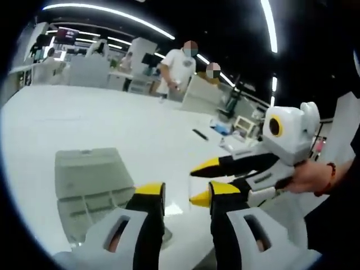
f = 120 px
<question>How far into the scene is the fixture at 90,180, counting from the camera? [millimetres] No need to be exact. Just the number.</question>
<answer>159</answer>
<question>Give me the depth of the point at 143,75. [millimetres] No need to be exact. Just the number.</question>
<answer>2758</answer>
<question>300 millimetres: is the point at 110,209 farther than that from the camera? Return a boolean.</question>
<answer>False</answer>
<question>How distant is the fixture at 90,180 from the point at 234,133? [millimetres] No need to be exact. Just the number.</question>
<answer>1053</answer>
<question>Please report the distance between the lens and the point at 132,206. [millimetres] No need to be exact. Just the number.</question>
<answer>62</answer>
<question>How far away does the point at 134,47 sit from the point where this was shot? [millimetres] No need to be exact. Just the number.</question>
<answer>3506</answer>
